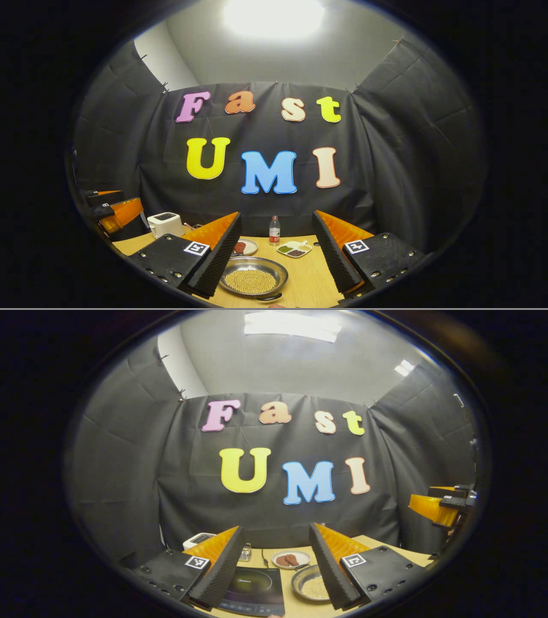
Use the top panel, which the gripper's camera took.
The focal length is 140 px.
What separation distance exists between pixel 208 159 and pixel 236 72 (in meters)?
2.221

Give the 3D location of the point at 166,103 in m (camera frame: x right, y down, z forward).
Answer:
(-0.958, -0.531, 0.837)

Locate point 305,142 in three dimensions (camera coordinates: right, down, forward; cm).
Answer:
(21.4, -11.7, 92.8)

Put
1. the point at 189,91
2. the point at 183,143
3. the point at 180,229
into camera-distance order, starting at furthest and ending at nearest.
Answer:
the point at 189,91
the point at 183,143
the point at 180,229

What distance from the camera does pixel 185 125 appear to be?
86.3 centimetres

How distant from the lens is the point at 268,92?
1.062 m

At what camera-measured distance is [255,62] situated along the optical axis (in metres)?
1.842

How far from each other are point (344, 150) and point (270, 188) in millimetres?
606

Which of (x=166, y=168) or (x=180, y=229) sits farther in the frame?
(x=166, y=168)

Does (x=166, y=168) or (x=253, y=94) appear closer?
(x=166, y=168)

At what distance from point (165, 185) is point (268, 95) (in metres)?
1.127

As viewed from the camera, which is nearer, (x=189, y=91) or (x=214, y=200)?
(x=214, y=200)

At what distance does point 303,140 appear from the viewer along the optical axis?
93.2 cm

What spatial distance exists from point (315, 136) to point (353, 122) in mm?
381

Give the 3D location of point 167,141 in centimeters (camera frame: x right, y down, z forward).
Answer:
(-80.3, -13.5, 79.7)

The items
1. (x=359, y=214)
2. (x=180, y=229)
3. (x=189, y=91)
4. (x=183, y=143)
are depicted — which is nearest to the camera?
(x=180, y=229)

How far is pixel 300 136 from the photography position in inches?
37.07

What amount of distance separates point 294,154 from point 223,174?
0.486 meters

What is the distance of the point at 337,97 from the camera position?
42.53 inches

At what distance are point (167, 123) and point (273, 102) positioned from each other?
2.928 ft

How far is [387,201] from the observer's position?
1.862ft

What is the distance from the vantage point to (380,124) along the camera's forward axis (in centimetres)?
72.5

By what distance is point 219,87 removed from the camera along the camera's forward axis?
40.74 inches
